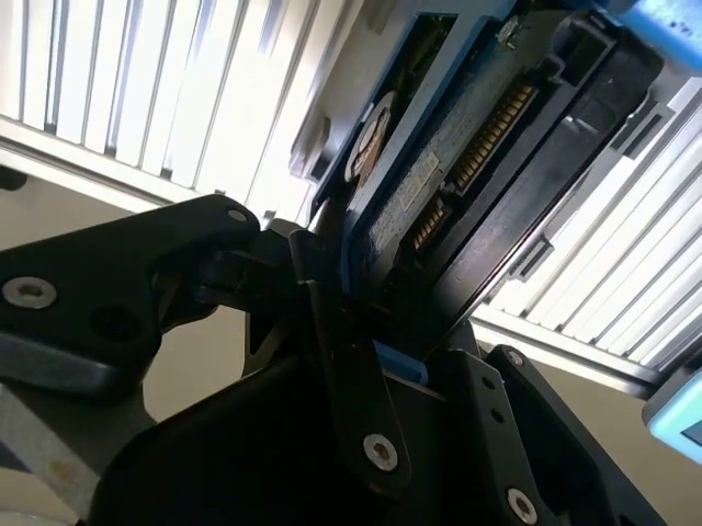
Camera distance of point (547, 269) in centimeters? Answer in JSON.
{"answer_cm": 35.6}
Camera distance of point (652, 70) in centimeters? Answer in JSON.
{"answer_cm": 8.0}
Camera distance of point (37, 146) in centimeters? Answer in JSON.
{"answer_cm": 30.8}
